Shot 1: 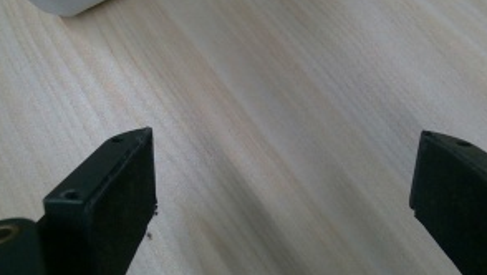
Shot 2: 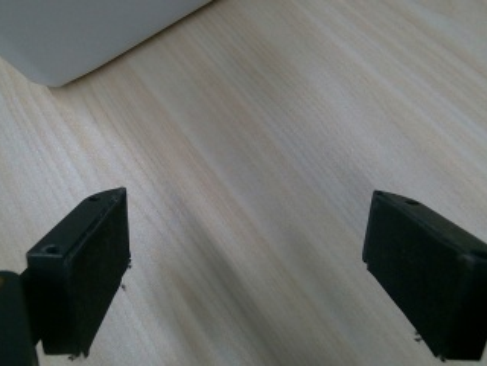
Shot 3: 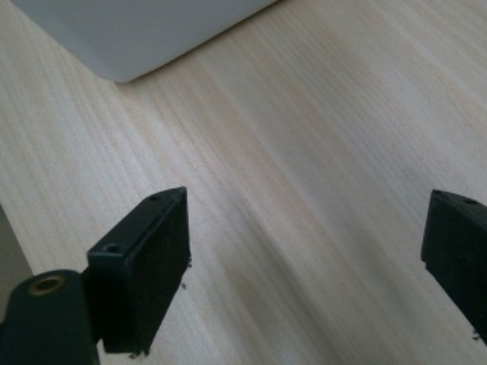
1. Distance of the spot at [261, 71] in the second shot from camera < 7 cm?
no
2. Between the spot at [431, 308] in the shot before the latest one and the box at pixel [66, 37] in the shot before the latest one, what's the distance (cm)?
The straight-line distance between the spot at [431, 308] in the shot before the latest one and the box at pixel [66, 37] in the shot before the latest one is 14.7 cm.
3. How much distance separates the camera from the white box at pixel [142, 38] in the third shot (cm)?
The white box at pixel [142, 38] in the third shot has a depth from the camera of 13.5 cm.
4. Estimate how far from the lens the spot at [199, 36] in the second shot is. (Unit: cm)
The camera depth at the spot at [199, 36] in the second shot is 15.7 cm.
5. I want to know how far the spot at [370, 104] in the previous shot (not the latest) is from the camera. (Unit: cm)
The distance between the lens and the spot at [370, 104] in the previous shot (not the latest) is 15.0 cm.
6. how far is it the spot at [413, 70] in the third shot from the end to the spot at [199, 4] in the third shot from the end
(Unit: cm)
The spot at [199, 4] in the third shot from the end lies at a distance from the spot at [413, 70] in the third shot from the end of about 9.1 cm.
